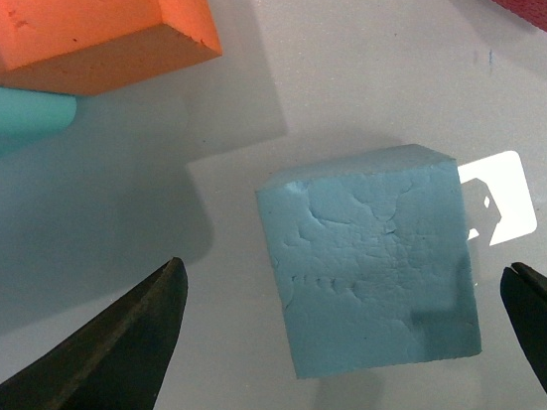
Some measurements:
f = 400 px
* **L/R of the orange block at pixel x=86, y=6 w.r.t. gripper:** Left
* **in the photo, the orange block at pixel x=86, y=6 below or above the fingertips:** Above
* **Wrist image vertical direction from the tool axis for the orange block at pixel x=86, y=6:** Up
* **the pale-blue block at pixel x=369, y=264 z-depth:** 111 millimetres
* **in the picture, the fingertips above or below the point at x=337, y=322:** Above
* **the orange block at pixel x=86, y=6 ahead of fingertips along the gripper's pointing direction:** 44 millimetres
